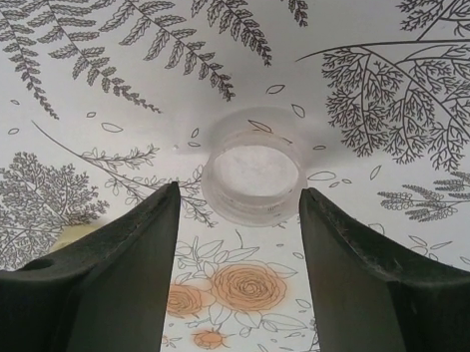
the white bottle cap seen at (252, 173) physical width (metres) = 0.04
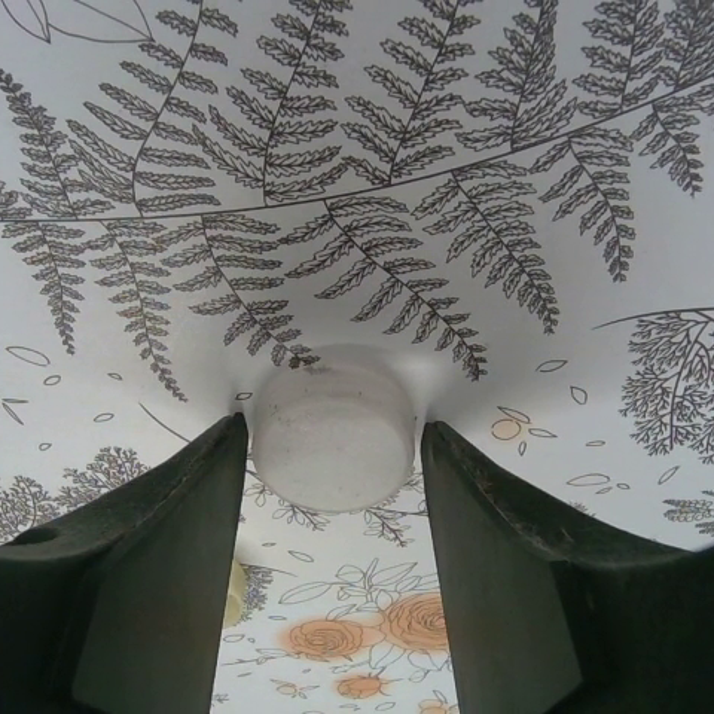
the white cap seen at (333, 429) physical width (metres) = 0.04
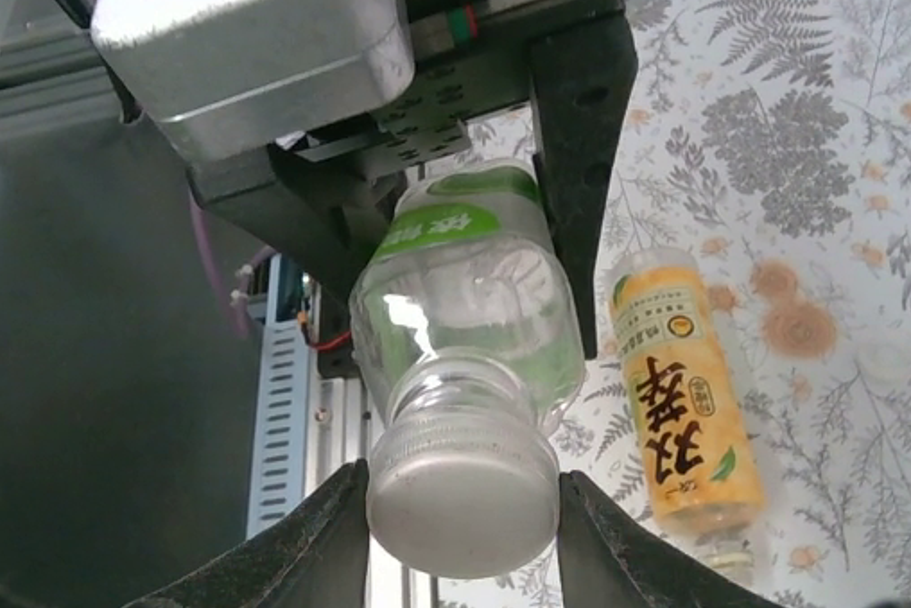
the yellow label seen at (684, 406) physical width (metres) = 0.06
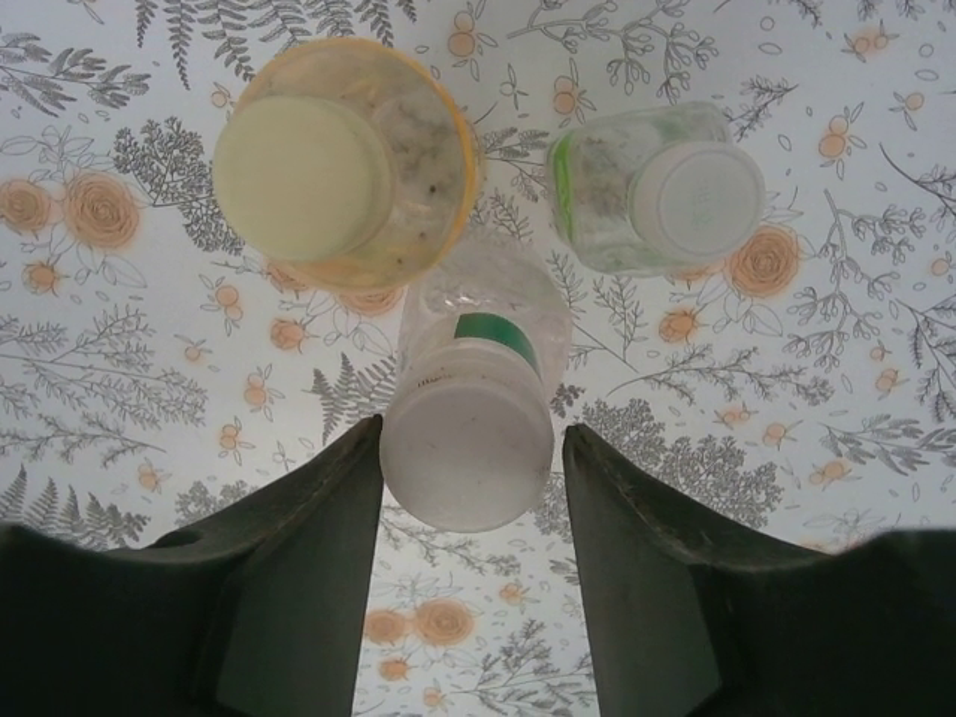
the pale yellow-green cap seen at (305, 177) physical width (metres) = 0.03
